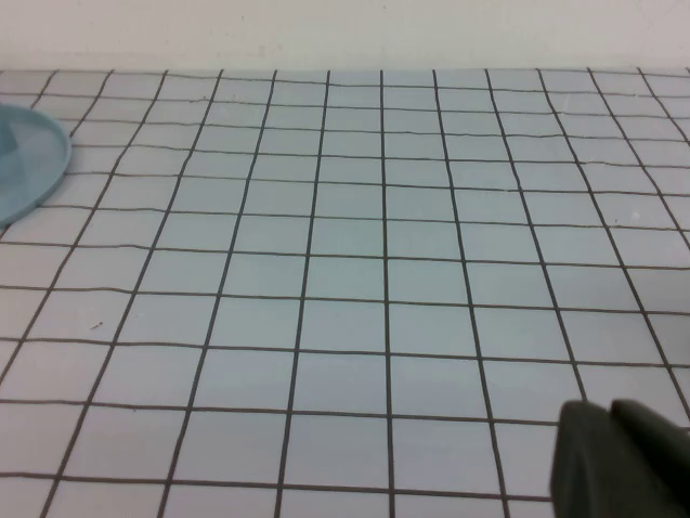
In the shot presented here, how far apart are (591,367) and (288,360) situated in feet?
0.45

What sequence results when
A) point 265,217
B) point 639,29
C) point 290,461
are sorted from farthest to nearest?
point 639,29
point 265,217
point 290,461

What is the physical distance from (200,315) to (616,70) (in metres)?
0.40

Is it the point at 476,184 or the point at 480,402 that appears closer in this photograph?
the point at 480,402

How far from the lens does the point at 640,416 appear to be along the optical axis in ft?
0.34

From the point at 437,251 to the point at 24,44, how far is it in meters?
0.34

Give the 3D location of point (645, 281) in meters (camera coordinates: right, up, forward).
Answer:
(0.157, -0.012, 0.348)

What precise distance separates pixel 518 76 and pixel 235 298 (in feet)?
1.04

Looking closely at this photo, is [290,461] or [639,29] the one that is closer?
[290,461]

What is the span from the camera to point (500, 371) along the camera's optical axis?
297 mm

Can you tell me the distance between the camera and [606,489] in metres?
0.08

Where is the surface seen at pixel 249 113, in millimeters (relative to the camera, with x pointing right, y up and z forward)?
(-66, 101, 456)

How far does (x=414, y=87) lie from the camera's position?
49.7 centimetres

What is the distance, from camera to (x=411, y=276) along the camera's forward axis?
34.0cm

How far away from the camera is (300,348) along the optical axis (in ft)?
0.98

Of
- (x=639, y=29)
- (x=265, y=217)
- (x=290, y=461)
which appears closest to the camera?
(x=290, y=461)

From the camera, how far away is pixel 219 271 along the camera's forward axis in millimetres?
335

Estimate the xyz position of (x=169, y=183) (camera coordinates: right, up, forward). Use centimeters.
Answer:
(-10.4, 4.5, 39.0)

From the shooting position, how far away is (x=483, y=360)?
0.989ft

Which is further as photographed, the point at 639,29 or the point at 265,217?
the point at 639,29

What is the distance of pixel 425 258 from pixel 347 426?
4.54 inches

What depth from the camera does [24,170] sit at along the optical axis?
1.260 ft

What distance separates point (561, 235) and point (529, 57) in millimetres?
208
